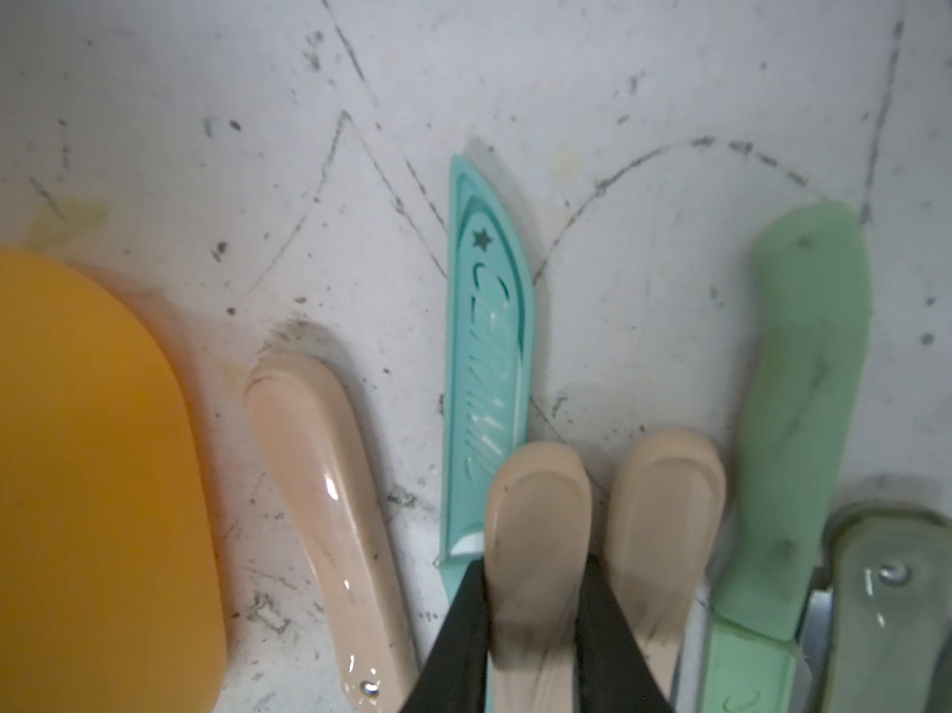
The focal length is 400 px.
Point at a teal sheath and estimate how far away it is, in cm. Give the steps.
Position in the image: (488, 348)
Opposite edges: (445, 378), (530, 380)
Size in the image = sqrt((530 - 445)^2 + (380 - 378)^2) = 85 px
Actual size: about 1.9 cm
Distance = focal length * actual size / size in the image = 400 * 1.9 / 85 = 8.9 cm
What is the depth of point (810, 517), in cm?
8.2
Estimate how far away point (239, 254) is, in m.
0.096
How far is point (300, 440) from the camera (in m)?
0.092
